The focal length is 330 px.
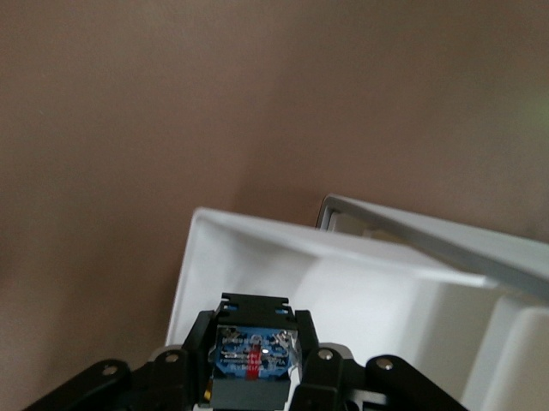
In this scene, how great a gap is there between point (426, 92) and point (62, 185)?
0.377 m

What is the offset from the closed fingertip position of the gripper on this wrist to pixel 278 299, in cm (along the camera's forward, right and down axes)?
(0.0, 1.2, -1.4)

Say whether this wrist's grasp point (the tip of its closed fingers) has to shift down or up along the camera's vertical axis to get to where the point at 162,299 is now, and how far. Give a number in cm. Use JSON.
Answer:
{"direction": "down", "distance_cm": 3.3}

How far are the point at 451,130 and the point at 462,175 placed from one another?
0.193 ft

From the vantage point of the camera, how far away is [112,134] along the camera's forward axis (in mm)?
288

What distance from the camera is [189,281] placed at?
10.46 inches

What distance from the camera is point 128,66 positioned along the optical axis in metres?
0.280

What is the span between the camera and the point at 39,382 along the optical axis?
31.8cm

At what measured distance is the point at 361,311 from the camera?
29.4 centimetres

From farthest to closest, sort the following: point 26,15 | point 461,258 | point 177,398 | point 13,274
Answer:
point 13,274, point 26,15, point 461,258, point 177,398

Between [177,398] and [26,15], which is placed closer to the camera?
[177,398]

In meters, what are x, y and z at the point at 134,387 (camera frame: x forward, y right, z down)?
(0.107, -0.046, 0.059)

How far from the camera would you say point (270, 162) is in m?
0.333

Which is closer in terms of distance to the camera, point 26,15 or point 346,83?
point 26,15

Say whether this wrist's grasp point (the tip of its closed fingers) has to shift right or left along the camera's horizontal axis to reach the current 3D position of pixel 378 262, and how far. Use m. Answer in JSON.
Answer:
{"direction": "right", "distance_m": 0.068}

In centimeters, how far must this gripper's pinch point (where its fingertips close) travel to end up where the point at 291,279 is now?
11.6

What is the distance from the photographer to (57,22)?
26.0cm

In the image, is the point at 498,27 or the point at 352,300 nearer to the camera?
the point at 352,300

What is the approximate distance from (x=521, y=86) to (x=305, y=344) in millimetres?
443

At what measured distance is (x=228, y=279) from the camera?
0.269m

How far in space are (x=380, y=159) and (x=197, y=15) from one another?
23.1cm

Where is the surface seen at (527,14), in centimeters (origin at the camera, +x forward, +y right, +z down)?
(37.9, 28.9, -22.1)

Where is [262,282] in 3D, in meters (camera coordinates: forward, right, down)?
(0.273, -0.012, 0.062)

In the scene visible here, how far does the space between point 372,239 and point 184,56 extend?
0.228 metres

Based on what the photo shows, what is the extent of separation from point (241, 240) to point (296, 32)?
20.3 centimetres

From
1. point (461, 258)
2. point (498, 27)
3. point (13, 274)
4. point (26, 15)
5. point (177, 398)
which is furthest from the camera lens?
point (498, 27)

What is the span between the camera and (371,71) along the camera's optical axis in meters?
0.342
